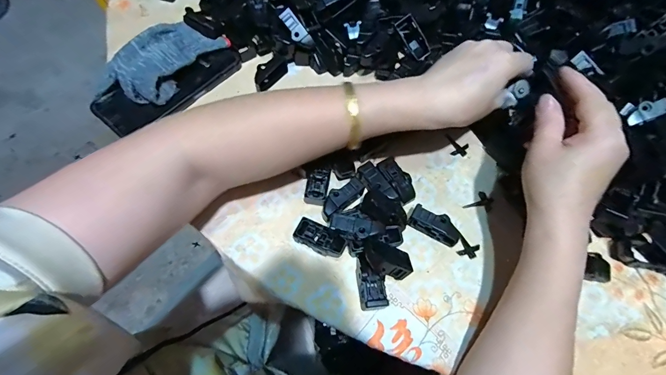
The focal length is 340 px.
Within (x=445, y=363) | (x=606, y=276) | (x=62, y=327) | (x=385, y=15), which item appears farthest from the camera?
(x=385, y=15)

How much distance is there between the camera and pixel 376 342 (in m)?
0.29

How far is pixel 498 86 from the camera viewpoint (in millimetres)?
288

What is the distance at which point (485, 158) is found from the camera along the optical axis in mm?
369

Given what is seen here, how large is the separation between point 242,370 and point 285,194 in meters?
0.25

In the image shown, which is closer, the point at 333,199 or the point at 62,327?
the point at 62,327

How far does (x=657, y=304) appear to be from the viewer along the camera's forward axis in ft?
1.00

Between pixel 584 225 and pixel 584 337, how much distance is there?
0.392ft

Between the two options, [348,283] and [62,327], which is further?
[348,283]

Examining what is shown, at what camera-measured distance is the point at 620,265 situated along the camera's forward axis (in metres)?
0.32

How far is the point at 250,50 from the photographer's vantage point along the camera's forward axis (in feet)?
1.41

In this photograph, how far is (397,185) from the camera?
33.6 cm

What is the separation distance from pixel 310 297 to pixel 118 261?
0.507 feet

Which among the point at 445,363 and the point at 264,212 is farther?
the point at 264,212

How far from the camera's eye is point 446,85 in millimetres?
281

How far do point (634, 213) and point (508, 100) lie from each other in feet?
0.53

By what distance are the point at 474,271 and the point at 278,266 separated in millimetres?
185

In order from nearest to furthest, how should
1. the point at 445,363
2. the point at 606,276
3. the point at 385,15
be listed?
1. the point at 445,363
2. the point at 606,276
3. the point at 385,15

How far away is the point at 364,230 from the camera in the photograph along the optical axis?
0.29 meters

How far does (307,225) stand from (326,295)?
66mm

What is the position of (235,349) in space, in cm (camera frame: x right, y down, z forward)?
(-14.8, 24.5, 50.5)

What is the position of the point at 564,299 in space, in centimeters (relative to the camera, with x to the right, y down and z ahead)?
(16.5, 8.0, 23.5)

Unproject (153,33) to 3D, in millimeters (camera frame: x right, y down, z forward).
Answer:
(-203, -174, 386)
